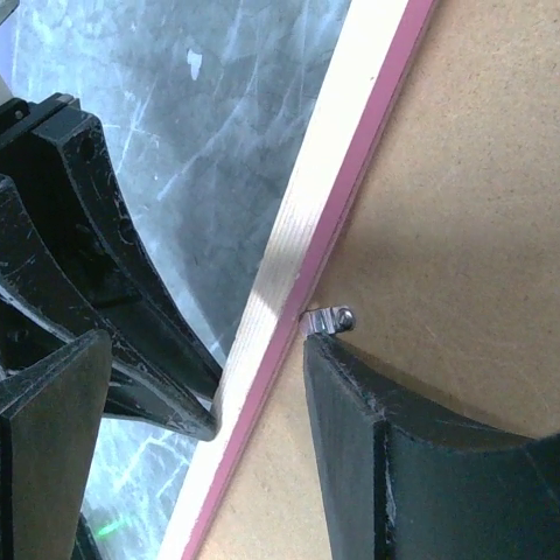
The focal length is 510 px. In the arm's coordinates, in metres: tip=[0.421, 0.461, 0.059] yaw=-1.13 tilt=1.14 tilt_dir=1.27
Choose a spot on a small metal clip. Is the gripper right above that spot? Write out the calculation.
Small metal clip: pixel (329, 320)
Where the gripper would land: (263, 330)
Offset right in the image ≈ 0.021 m
Offset up in the image ≈ 0.007 m
Image right, in the arm's axes = (cos(yaw), sin(yaw)) = (cos(-1.13), sin(-1.13)) = (0.427, -0.904)
Image up, in the arm's axes = (-sin(yaw), cos(yaw)) = (0.904, 0.427)
Move = offset right · image right + offset up · image up = 0.021 · (0.427, -0.904) + 0.007 · (0.904, 0.427) = (0.015, -0.016) m
Goal = tip + move = (0.421, 0.461) + (0.015, -0.016) = (0.436, 0.445) m
Length of the move = √(0.015² + (-0.016)²) = 0.022 m
Lined up (within 0.02 m)? 0.022 ≥ 0.02, so no
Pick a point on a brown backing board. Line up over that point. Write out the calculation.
Brown backing board: pixel (518, 268)
Where the gripper would land: (263, 330)
Offset right in the image ≈ 0.070 m
Offset up in the image ≈ 0.030 m
Image right, in the arm's axes = (cos(yaw), sin(yaw)) = (cos(-1.13), sin(-1.13)) = (0.427, -0.904)
Image up, in the arm's axes = (-sin(yaw), cos(yaw)) = (0.904, 0.427)
Move = offset right · image right + offset up · image up = 0.070 · (0.427, -0.904) + 0.030 · (0.904, 0.427) = (0.057, -0.050) m
Goal = tip + move = (0.421, 0.461) + (0.057, -0.050) = (0.478, 0.411) m
Length of the move = √(0.057² + (-0.050)²) = 0.076 m
Lined up before moving (within 0.02 m)? 0.076 ≥ 0.02, so no
